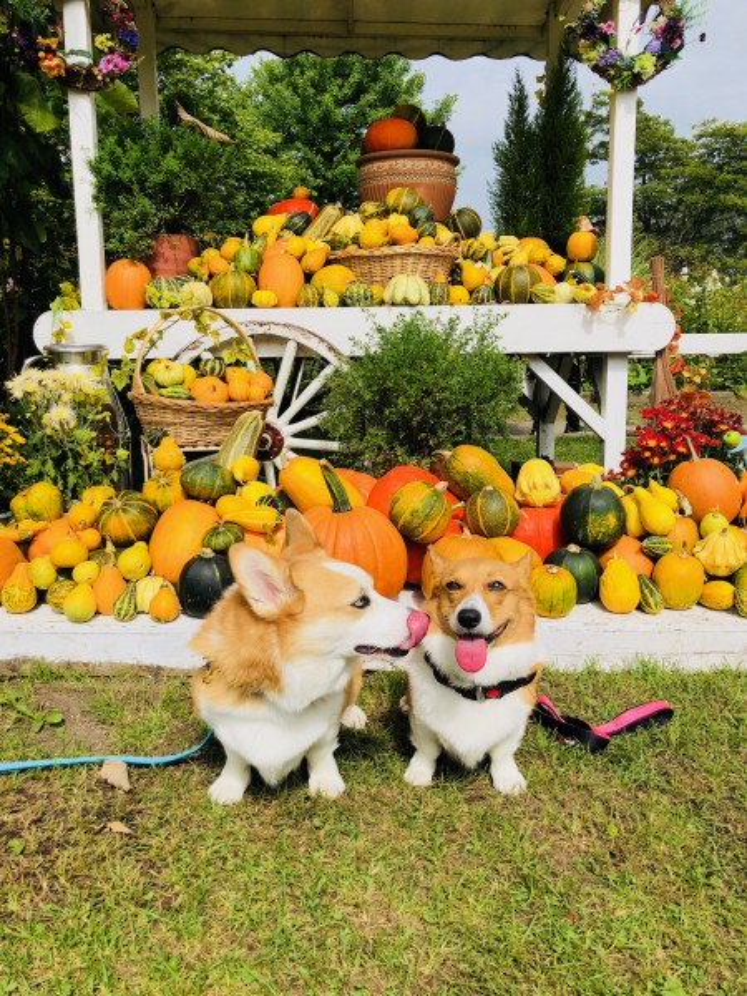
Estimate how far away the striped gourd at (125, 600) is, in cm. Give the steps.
Opposite edges: (128, 583), (127, 621)
True size ~ 15.3 cm
Size in pixels = sqrt((128 - 127)**2 + (621 - 583)**2) = 38 px
Focal length ~ 820 px
Depth = focal length * true size / size in pixels = 820 * 15.3 / 38 = 330.2 cm
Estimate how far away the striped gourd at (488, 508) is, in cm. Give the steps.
Opposite edges: (464, 511), (519, 511)
True size ~ 23.2 cm
Size in pixels = 519 - 464 = 55 px
Depth = focal length * true size / size in pixels = 820 * 23.2 / 55 = 345.9 cm
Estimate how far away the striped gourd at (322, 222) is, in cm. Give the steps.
Opposite edges: (337, 204), (310, 241)
True size ~ 31.0 cm
Size in pixels = sqrt((337 - 310)**2 + (241 - 204)**2) = 46 px
Depth = focal length * true size / size in pixels = 820 * 31.0 / 46 = 552.6 cm
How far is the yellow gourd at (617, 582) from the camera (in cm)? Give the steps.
Opposite edges: (619, 557), (619, 615)
True size ~ 23.3 cm
Size in pixels = 615 - 557 = 58 px
Depth = focal length * true size / size in pixels = 820 * 23.3 / 58 = 329.4 cm
